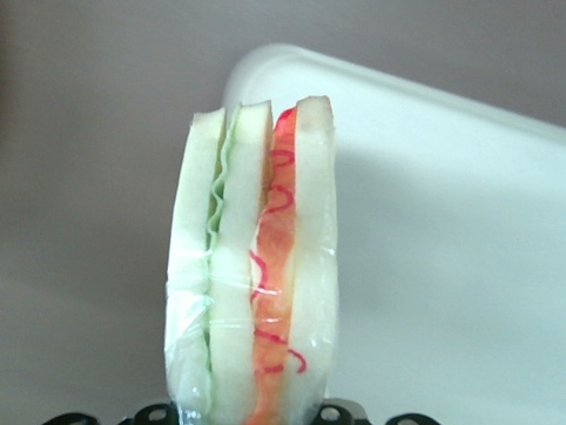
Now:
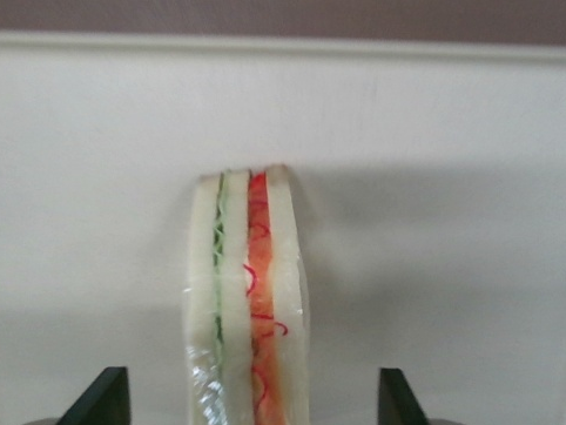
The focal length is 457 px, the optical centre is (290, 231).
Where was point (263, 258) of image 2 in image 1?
moved
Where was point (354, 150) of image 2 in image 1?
[555, 214]
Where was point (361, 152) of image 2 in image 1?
[560, 217]
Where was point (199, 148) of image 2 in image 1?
[439, 180]
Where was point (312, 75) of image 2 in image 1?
[547, 151]
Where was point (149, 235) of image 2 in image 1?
[375, 233]
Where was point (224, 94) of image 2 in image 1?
[476, 146]
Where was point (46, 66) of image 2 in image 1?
[350, 88]
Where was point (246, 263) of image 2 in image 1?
moved
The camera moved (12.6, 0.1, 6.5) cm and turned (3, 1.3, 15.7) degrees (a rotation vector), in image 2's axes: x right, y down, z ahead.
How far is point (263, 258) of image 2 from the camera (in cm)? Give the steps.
Match in image 1: it moved, so can't triangulate
Depth by eye: about 19.5 cm
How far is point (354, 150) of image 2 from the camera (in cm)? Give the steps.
Match in image 1: (555, 214)
Lens distortion: small
Corrected for the turn = (555, 214) rotated by (-3, -1.3, -15.7) degrees = (529, 169)
Shift in x = 529 - 354 = 175 px
Pixels from centre = 529 - 290 = 239 px
Depth = (focal length * move right - pixels from centre * move ahead) / shift = (457 * 12.6 - 239 * 6.5) / 175 = (5758.2 - 1553.5) / 175 = 4204.7 / 175 = 24.0 cm
